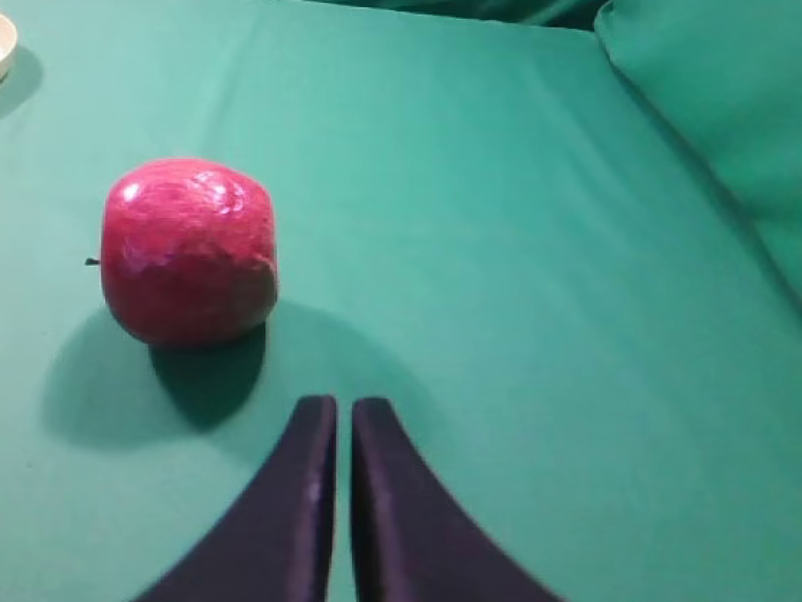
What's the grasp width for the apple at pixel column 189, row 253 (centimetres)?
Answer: Approximately 6.6 centimetres
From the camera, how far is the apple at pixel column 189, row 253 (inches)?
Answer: Approximately 10.5 inches
